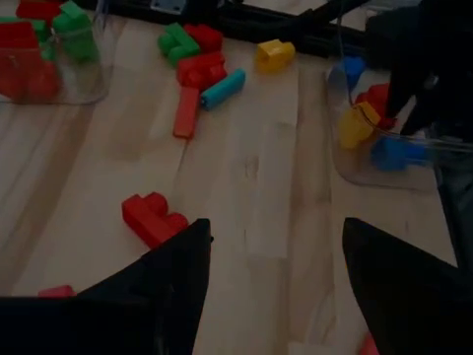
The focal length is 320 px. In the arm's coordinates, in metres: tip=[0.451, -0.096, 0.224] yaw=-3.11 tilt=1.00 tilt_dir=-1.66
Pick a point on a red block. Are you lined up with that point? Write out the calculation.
Red block: pixel (155, 225)
Going straight down, the gripper lands at: (221, 347)
Gap right in the picture ≈ -0.071 m
Gap up in the picture ≈ 0.097 m
Picture right, in the arm's axes = (cos(yaw), sin(yaw)) = (cos(-3.11), sin(-3.11)) = (-1.000, -0.032)
Picture up, in the arm's axes = (-sin(yaw), cos(yaw)) = (0.032, -1.000)
Move = gap right * picture right + gap up * picture up = -0.071 * (-1.000, -0.032) + 0.097 * (0.032, -1.000) = (0.074, -0.095) m
Target = tip + move = (0.451, -0.096) + (0.074, -0.095) = (0.525, -0.191) m
Distance to move = sqrt(0.074^2 + (-0.095)^2) = 0.120 m
Lined up (within 0.02 m)? 0.120 >= 0.02, so no
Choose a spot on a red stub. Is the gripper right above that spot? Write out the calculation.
Red stub: pixel (189, 93)
Going straight down, the gripper lands at: (221, 347)
Gap right in the picture ≈ -0.062 m
Gap up in the picture ≈ 0.294 m
Picture right, in the arm's axes = (cos(yaw), sin(yaw)) = (cos(-3.11), sin(-3.11)) = (-1.000, -0.032)
Picture up, in the arm's axes = (-sin(yaw), cos(yaw)) = (0.032, -1.000)
Move = gap right * picture right + gap up * picture up = -0.062 * (-1.000, -0.032) + 0.294 * (0.032, -1.000) = (0.071, -0.292) m
Target = tip + move = (0.451, -0.096) + (0.071, -0.292) = (0.522, -0.388) m
Distance to move = sqrt(0.071^2 + (-0.292)^2) = 0.301 m
Lined up (within 0.02 m)? 0.301 >= 0.02, so no
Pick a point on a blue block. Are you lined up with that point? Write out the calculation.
Blue block: pixel (216, 94)
Going straight down, the gripper lands at: (221, 347)
Gap right in the picture ≈ -0.027 m
Gap up in the picture ≈ 0.291 m
Picture right, in the arm's axes = (cos(yaw), sin(yaw)) = (cos(-3.11), sin(-3.11)) = (-1.000, -0.032)
Picture up, in the arm's axes = (-sin(yaw), cos(yaw)) = (0.032, -1.000)
Move = gap right * picture right + gap up * picture up = -0.027 * (-1.000, -0.032) + 0.291 * (0.032, -1.000) = (0.036, -0.290) m
Target = tip + move = (0.451, -0.096) + (0.036, -0.290) = (0.487, -0.386) m
Distance to move = sqrt(0.036^2 + (-0.290)^2) = 0.292 m
Lined up (within 0.02 m)? 0.292 >= 0.02, so no
